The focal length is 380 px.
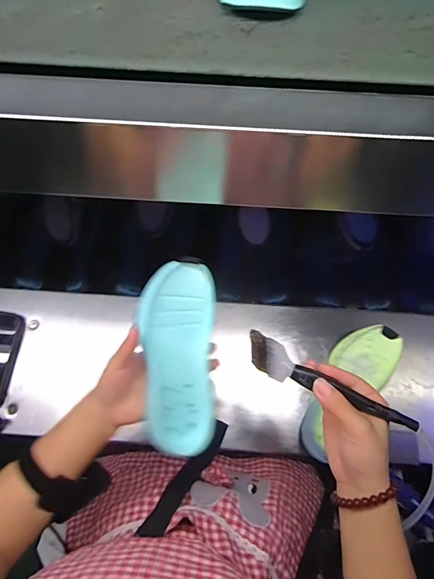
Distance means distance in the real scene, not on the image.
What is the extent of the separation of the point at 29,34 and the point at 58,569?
43.2 cm

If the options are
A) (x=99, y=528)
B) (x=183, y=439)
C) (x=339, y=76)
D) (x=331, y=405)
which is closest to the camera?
(x=339, y=76)

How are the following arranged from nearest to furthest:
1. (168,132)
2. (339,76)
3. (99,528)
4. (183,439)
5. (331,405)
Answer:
(339,76), (331,405), (183,439), (99,528), (168,132)

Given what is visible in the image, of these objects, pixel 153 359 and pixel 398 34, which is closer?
pixel 398 34

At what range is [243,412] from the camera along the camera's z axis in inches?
31.14

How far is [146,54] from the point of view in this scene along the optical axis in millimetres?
300

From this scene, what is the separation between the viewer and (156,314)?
40.6 centimetres

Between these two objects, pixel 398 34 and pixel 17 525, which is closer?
pixel 398 34

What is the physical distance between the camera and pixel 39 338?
650 mm

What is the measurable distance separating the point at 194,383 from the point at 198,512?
149mm

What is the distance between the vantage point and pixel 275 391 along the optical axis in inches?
31.33

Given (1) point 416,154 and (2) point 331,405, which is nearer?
(2) point 331,405

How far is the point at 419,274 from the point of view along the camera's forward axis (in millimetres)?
765

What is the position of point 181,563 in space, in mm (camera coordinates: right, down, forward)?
(-29, 228, 315)

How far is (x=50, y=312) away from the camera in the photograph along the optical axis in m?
0.658

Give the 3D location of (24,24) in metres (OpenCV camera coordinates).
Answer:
(-0.159, -0.218, 0.311)

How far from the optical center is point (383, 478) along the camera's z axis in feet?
1.111

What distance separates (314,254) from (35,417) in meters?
0.602

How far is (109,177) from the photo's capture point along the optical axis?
0.663 m

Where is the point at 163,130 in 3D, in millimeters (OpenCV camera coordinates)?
(-86, -255, 605)

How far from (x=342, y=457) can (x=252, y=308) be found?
33.6 cm

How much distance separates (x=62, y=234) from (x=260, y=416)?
0.551 meters

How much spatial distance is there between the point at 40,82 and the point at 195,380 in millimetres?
314
